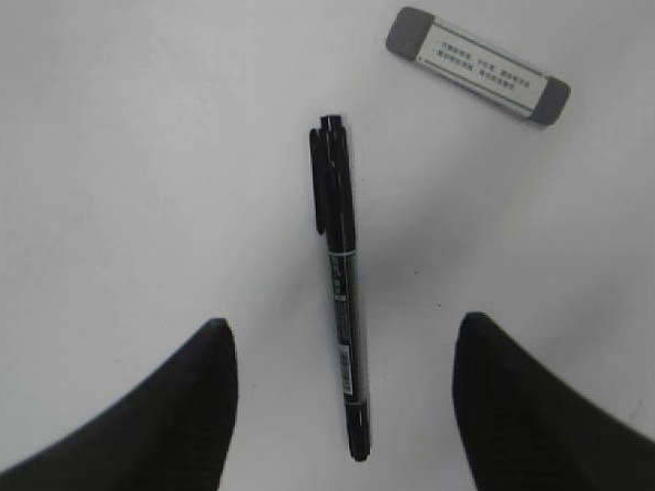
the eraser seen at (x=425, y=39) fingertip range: 12 cm
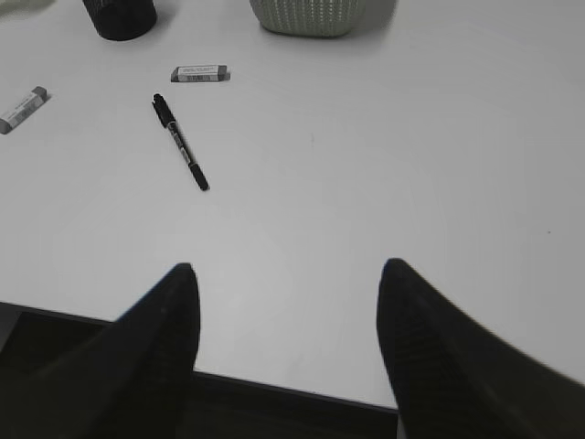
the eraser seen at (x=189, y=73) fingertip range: 43 cm
